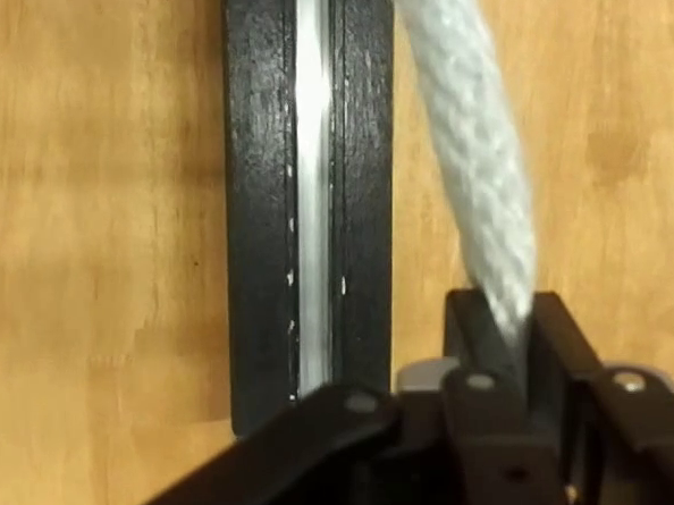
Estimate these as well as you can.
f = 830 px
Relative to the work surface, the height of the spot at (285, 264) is six centimetres.
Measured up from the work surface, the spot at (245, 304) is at five centimetres.
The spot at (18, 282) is zero centimetres above the work surface.
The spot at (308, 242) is six centimetres above the work surface.
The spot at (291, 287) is six centimetres above the work surface.
